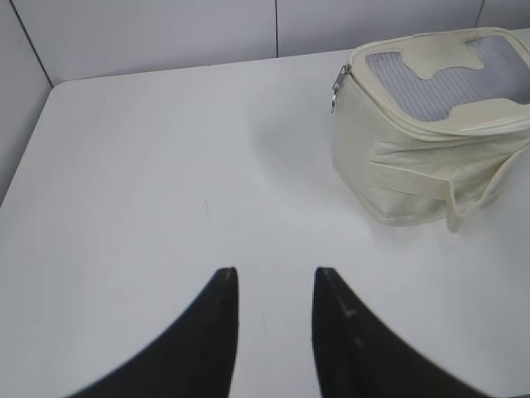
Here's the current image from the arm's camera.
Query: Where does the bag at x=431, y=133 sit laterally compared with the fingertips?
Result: 14 cm to the right.
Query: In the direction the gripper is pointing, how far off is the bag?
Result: 24 cm.
